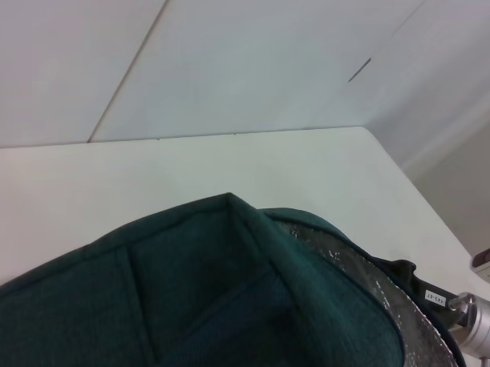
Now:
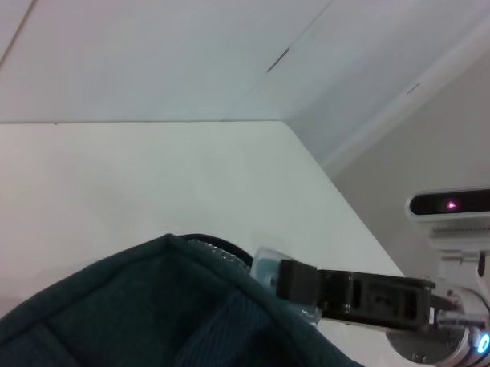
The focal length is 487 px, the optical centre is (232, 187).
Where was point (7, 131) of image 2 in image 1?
[119, 148]
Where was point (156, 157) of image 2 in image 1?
[244, 167]
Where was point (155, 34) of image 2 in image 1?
[246, 56]
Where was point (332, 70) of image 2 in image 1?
[414, 75]
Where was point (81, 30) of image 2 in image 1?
[184, 58]
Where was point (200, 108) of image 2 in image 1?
[283, 119]
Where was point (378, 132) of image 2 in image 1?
[463, 134]
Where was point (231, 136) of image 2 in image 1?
[312, 144]
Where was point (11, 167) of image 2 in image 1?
[123, 180]
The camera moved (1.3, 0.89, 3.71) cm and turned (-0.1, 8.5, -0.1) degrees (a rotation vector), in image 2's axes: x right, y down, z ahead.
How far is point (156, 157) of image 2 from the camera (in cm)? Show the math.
In image 1: (244, 167)
Lens distortion: small
With the camera's turn undone = (244, 167) rotated by (0.1, -8.5, 0.1) degrees = (171, 166)
Parallax in x = 171 - 156 = 15 px
Pixels from centre = 171 - 232 = -61 px
Depth = (focal length * move right - pixels from centre * move ahead) / parallax = (487 * 1.3 - (-61) * 3.71) / 15 = (633.1 - (-226.31)) / 15 = 859.41 / 15 = 57.3 cm
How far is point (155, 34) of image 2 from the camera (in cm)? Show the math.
In image 1: (246, 56)
Lens distortion: small
With the camera's turn undone = (246, 56) rotated by (0.1, -8.5, 0.1) degrees = (174, 54)
Parallax in y = 54 - 34 = 20 px
Pixels from centre = 54 - 187 = -133 px
Depth = (focal length * move down - pixels from centre * move ahead) / parallax = (487 * 0.89 - (-133) * 3.71) / 20 = (433.43 - (-493.43)) / 20 = 926.86 / 20 = 46.3 cm
